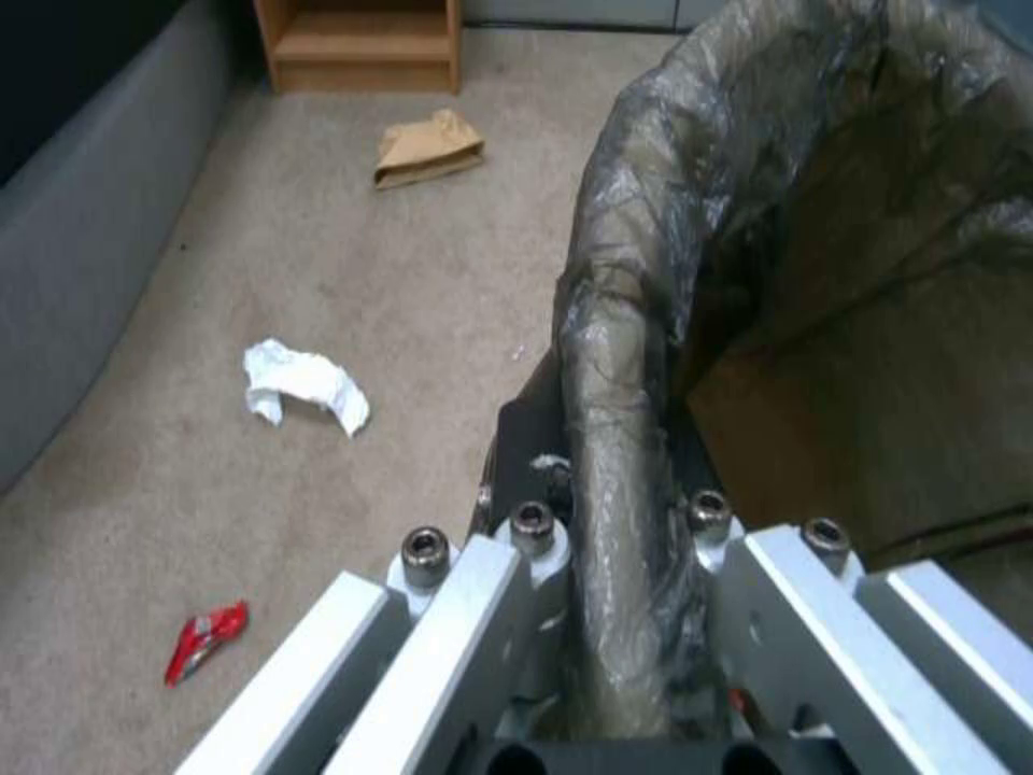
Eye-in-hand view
Relative to the camera, the slim red wrapper seen at <203, 640> sits at a depth of 49.5 cm.
The width of the slim red wrapper seen at <203, 640> is 3.4 cm.
